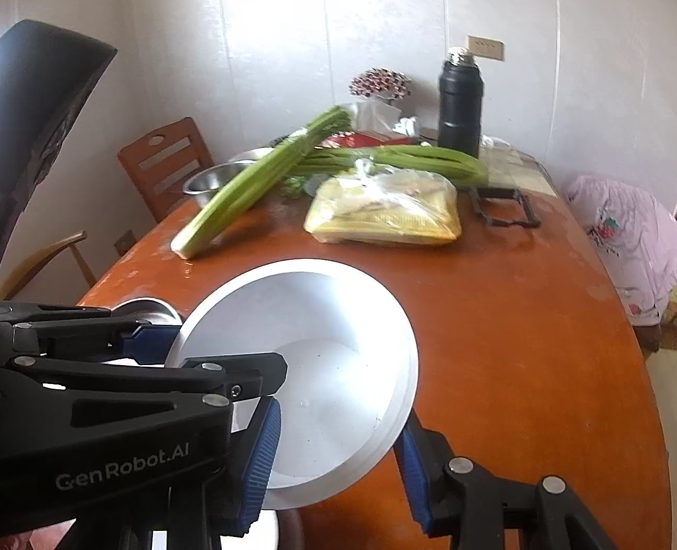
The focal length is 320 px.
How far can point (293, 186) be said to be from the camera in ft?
1.989

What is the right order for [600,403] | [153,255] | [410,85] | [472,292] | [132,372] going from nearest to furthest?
[132,372] → [600,403] → [472,292] → [153,255] → [410,85]

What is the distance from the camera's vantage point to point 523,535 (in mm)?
52

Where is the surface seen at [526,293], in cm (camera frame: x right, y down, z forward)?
(23.9, 1.6, 36.1)

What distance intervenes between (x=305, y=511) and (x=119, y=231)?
1384mm

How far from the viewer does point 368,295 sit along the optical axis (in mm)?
131

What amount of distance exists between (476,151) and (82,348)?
771 mm

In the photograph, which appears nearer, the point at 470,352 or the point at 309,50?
the point at 470,352

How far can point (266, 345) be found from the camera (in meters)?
0.166

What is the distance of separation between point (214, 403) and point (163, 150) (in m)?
1.332

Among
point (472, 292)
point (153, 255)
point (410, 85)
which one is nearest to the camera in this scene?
point (472, 292)

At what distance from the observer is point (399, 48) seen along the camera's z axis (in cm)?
88.3

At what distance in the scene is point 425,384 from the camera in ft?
0.901

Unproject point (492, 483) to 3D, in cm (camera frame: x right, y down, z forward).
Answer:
(4.0, 5.1, 6.2)

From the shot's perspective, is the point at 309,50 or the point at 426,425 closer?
the point at 426,425

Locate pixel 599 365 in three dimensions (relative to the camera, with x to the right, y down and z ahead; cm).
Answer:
(29.4, 8.8, 26.2)

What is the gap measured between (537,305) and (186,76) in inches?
56.73

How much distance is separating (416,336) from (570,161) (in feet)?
3.686

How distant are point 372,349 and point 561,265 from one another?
418 millimetres

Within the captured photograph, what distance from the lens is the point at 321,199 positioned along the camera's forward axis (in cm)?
47.9

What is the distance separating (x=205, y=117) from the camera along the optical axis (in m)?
1.184

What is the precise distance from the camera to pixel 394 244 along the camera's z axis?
17.61 inches

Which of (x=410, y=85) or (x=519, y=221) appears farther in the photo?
(x=410, y=85)
